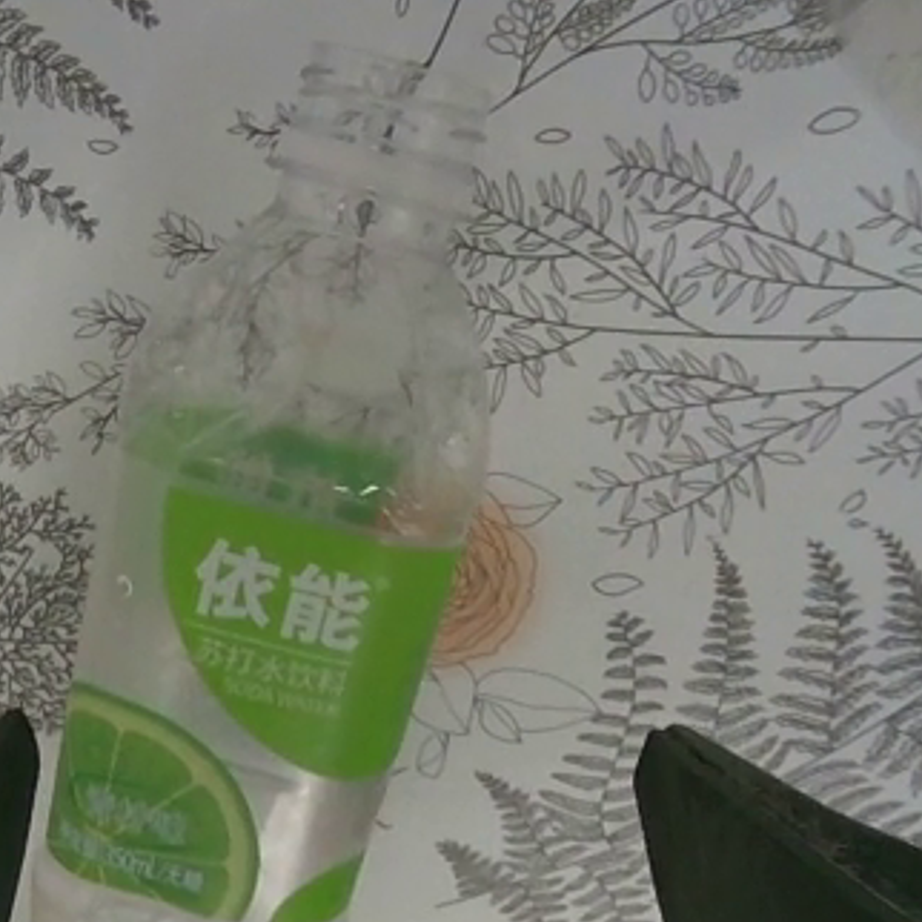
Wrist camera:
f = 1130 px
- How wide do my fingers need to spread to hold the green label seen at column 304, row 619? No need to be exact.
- 4 centimeters wide.
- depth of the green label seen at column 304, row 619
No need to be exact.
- About 17 centimeters.
